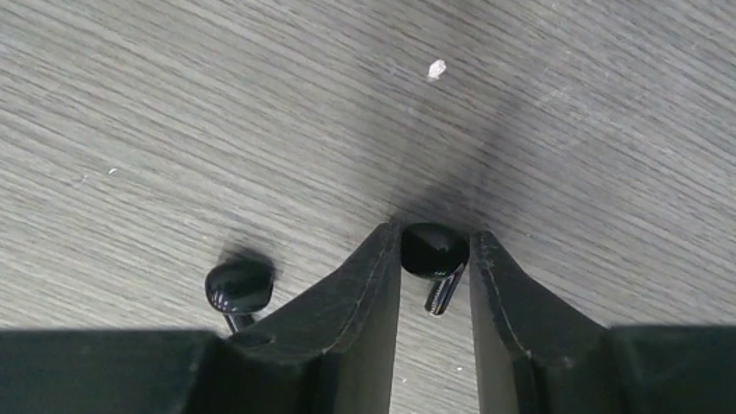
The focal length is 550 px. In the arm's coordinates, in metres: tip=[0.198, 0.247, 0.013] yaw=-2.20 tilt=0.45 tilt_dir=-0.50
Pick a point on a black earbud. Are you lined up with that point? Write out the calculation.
Black earbud: at (432, 250)
Where the gripper would land: (432, 243)
Offset right in the picture ≈ 0.000 m
Offset up in the picture ≈ 0.001 m
Picture right, in the arm's axes = (cos(yaw), sin(yaw)) = (cos(-2.20), sin(-2.20)) = (-0.589, -0.808)
Picture up, in the arm's axes = (-sin(yaw), cos(yaw)) = (0.808, -0.589)
Move = offset right * picture right + offset up * picture up = 0.000 * (-0.589, -0.808) + 0.001 * (0.808, -0.589) = (0.001, -0.001) m
Goal = tip + move = (0.198, 0.247) + (0.001, -0.001) = (0.199, 0.246) m
Length of the move = sqrt(0.001^2 + (-0.001)^2) = 0.001 m
Lined up (within 0.02 m)? 0.001 < 0.02, so yes
